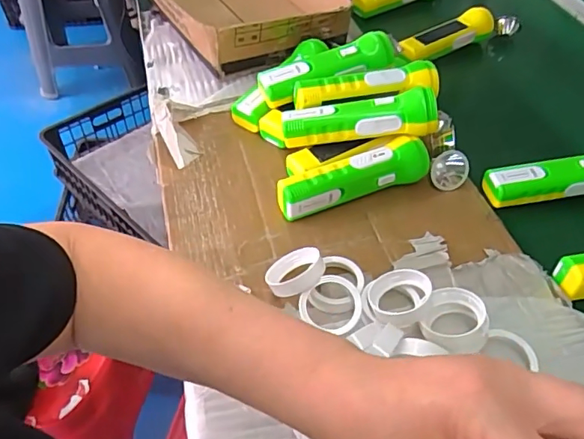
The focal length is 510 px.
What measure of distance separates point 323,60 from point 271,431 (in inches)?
15.44

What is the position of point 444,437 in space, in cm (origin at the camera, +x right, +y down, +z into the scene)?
(6.1, 8.7, 19.9)

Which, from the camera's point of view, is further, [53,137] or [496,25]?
[53,137]

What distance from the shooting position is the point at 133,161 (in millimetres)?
1408

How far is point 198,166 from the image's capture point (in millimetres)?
552

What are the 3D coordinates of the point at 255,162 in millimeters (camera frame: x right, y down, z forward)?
(-41, -64, 569)

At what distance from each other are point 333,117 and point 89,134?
3.401ft

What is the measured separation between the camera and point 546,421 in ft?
0.66

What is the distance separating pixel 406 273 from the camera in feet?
1.42

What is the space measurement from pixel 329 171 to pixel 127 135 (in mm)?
1066

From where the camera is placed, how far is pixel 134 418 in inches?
30.62

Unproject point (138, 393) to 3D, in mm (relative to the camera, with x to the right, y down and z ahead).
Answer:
(-233, 264, 775)

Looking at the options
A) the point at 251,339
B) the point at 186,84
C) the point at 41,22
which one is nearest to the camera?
the point at 251,339

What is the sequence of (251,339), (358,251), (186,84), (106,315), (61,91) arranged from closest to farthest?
1. (251,339)
2. (106,315)
3. (358,251)
4. (186,84)
5. (61,91)

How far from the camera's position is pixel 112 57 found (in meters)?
1.58

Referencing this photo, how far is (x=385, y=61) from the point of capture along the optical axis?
1.856 ft

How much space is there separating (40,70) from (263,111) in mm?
1331

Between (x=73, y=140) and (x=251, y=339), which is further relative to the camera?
(x=73, y=140)

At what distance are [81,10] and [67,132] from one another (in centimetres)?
69.0

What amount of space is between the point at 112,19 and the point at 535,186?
1.37m

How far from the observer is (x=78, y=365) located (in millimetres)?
642

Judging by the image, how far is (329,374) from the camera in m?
0.24

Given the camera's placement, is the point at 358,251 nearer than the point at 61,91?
Yes
